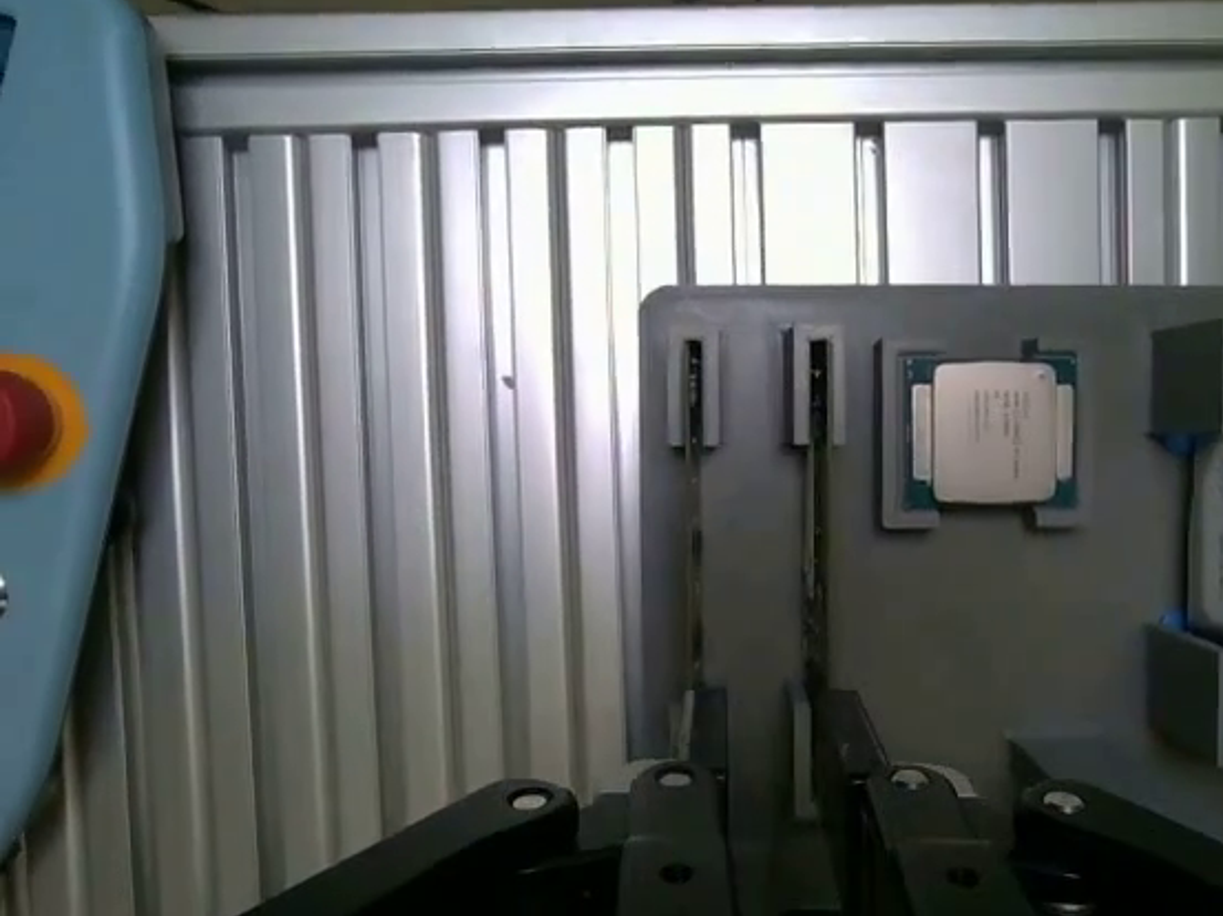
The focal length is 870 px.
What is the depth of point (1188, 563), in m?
0.277
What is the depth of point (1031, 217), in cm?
27.9
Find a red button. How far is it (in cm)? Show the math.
Position in the image: (40, 421)
Edge pixels: (29, 381), (29, 474)
Apparent size = 474 - 381 = 93 px
True size ~ 2.5 cm
Distance = focal length * true size / apparent size = 870 * 2.5 / 93 = 23.4 cm
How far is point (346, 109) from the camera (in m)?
0.273
